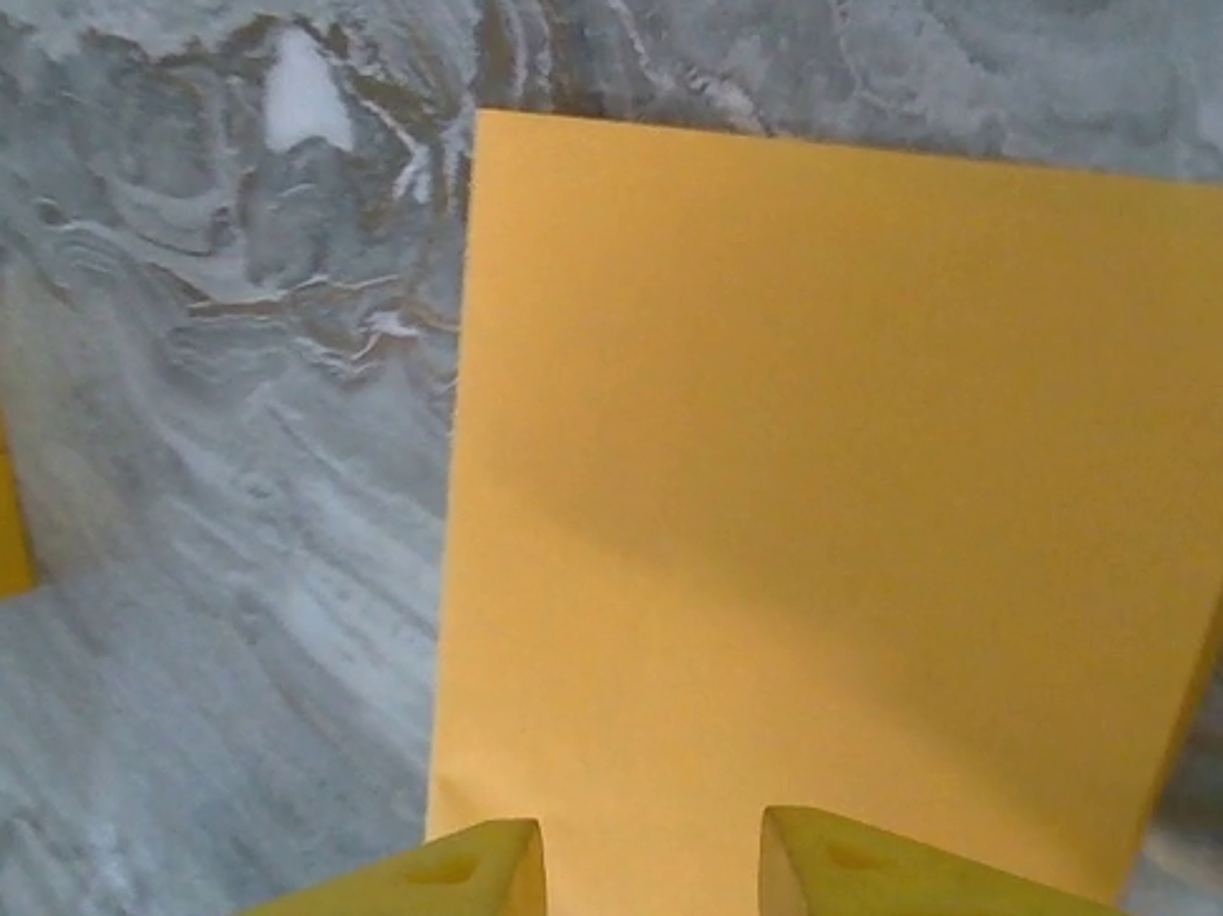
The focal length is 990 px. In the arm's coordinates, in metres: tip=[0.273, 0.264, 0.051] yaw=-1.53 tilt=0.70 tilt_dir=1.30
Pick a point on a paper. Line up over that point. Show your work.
Paper: pixel (866, 456)
Where the gripper would land: (813, 737)
Offset right in the image ≈ 0.006 m
Offset up in the image ≈ 0.035 m
Image right, in the arm's axes = (cos(yaw), sin(yaw)) = (cos(-1.53), sin(-1.53)) = (0.041, -0.999)
Image up, in the arm's axes = (-sin(yaw), cos(yaw)) = (0.999, 0.041)
Move = offset right × image right + offset up × image up = 0.006 × (0.041, -0.999) + 0.035 × (0.999, 0.041) = (0.035, -0.005) m
New position = tip + move = (0.273, 0.264) + (0.035, -0.005) = (0.308, 0.259) m
Length of the move = √(0.035² + (-0.005)²) = 0.035 m
Lined up before moving (within 0.02 m)? 0.035 ≥ 0.02, so no
